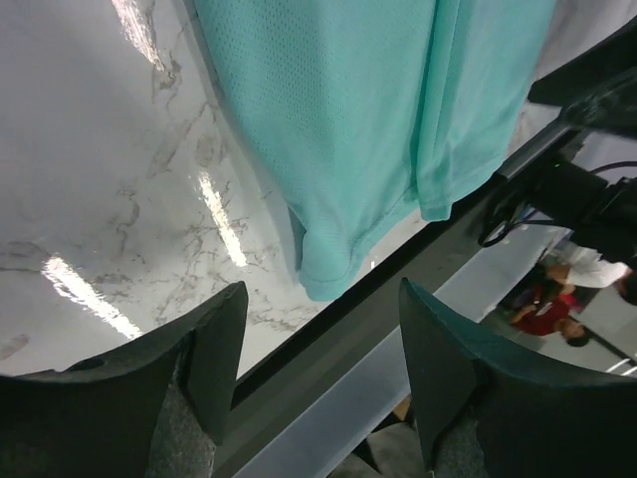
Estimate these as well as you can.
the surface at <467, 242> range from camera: 0.418 meters
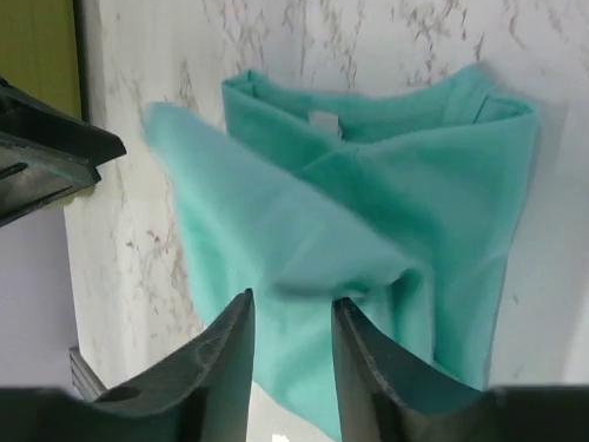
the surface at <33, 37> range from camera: 0.522 meters
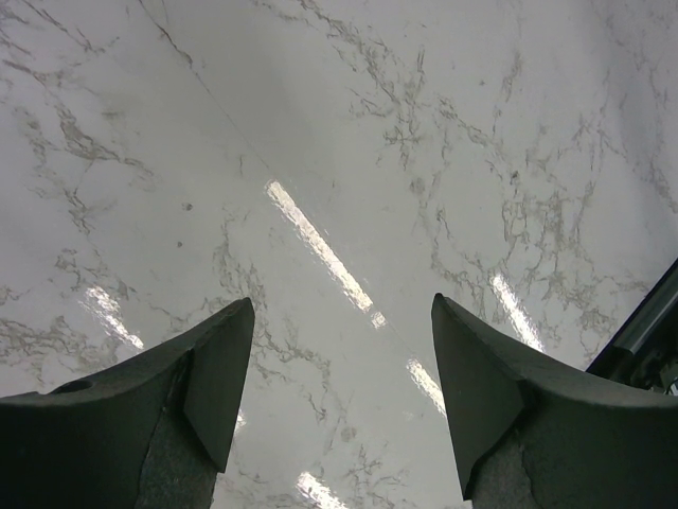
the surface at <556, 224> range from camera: 0.376 meters
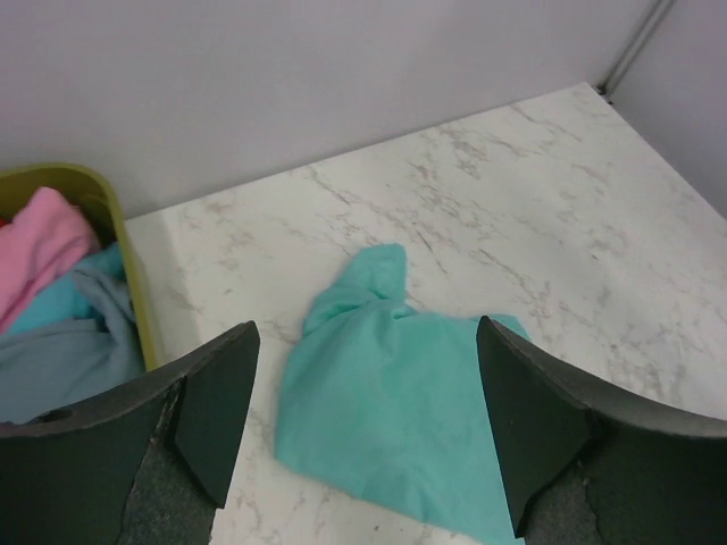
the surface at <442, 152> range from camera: 0.778 meters
